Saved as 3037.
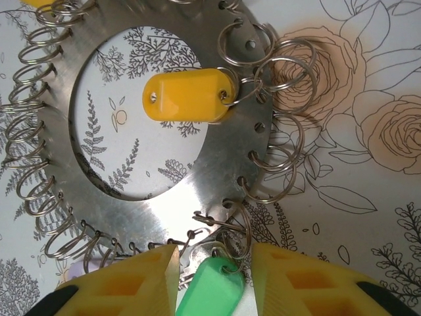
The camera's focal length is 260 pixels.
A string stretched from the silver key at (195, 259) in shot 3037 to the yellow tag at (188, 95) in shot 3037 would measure 74 mm.
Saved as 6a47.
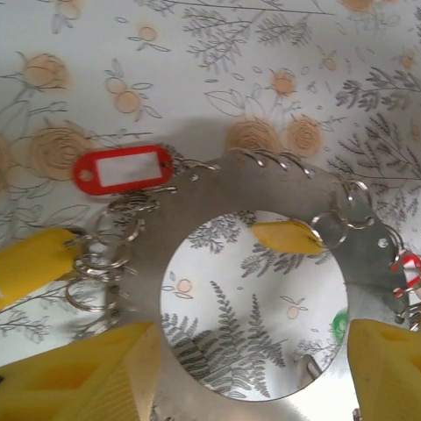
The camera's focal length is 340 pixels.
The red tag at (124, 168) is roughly 22 mm across.
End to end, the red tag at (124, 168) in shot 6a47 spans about 49 mm.
